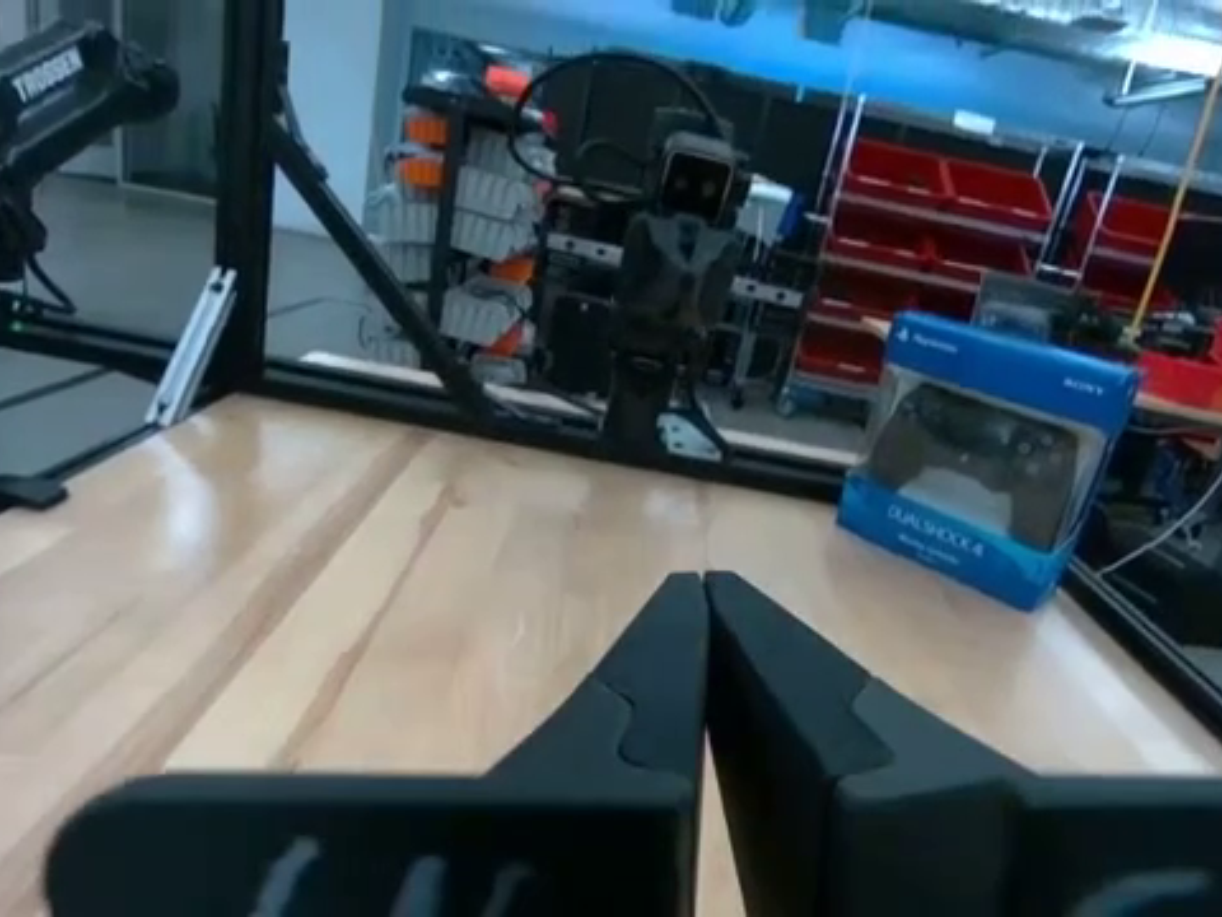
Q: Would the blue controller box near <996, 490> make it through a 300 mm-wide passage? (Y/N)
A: Y
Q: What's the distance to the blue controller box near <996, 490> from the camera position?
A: Roughly 61.6 cm.
